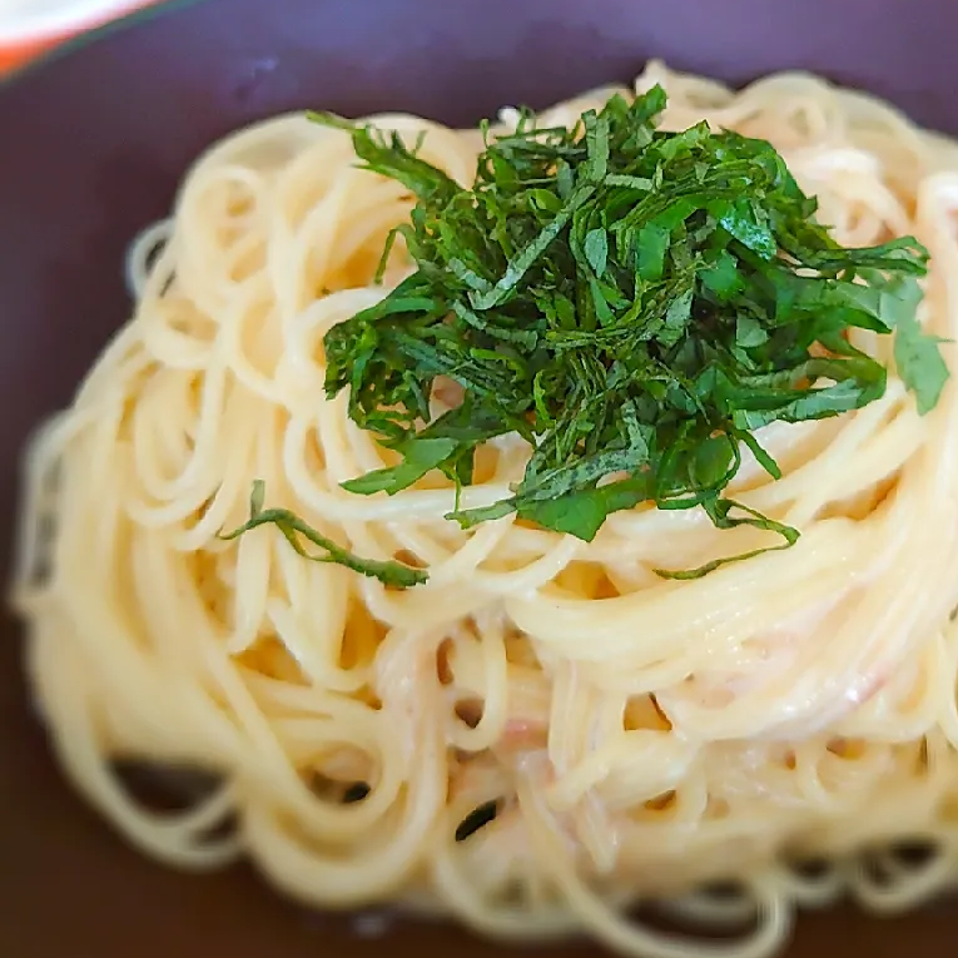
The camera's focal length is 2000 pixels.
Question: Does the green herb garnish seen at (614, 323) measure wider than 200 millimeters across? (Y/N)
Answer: N

